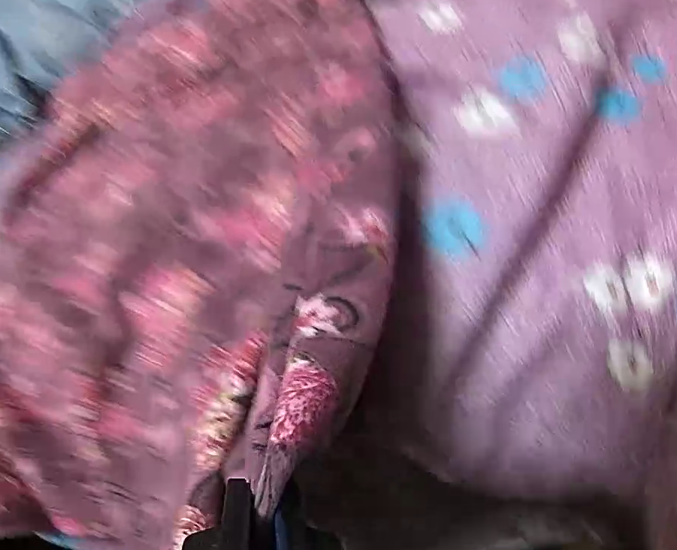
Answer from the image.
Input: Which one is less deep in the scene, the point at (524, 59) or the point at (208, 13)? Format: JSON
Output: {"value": "point at (524, 59)"}
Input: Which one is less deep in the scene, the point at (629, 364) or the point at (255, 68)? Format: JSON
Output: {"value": "point at (629, 364)"}
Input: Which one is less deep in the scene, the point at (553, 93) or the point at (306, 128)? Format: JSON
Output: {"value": "point at (553, 93)"}
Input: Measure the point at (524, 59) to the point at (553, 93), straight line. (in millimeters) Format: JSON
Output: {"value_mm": 36}
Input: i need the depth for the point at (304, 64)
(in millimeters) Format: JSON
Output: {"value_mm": 300}
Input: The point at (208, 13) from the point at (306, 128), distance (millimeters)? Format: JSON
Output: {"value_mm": 287}
